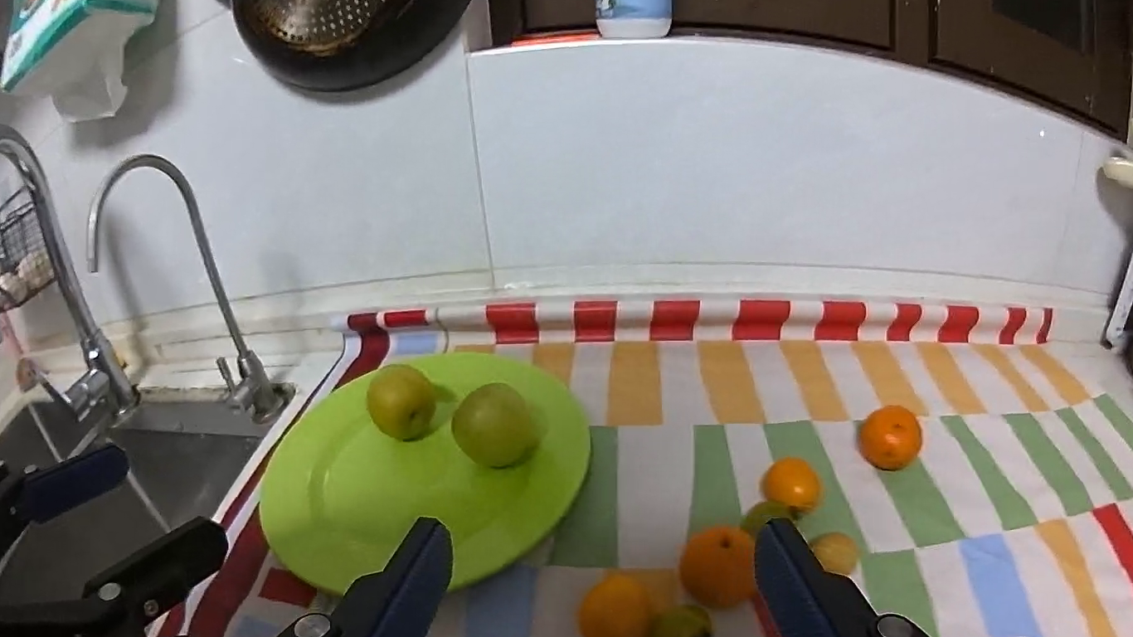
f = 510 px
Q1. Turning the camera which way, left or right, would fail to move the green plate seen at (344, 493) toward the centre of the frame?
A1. right

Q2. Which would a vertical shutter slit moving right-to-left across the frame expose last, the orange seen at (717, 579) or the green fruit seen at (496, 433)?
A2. the green fruit

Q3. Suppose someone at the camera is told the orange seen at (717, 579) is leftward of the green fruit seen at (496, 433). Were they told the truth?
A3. no

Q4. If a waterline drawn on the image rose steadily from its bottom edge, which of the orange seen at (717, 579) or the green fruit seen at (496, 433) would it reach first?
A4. the orange

